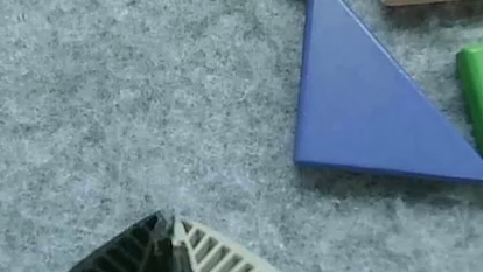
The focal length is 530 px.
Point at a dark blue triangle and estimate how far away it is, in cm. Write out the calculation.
Pixel: (368, 120)
Edge pixels: (305, 164), (407, 75)
Size in the image = √((407 - 305)² + (164 - 75)²) = 135 px
Actual size ≈ 3.1 cm
Distance = focal length · actual size / size in the image = 530 · 3.1 / 135 = 12.2 cm
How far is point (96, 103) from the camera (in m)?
0.136
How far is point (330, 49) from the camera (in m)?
0.124
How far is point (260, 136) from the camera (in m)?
0.133
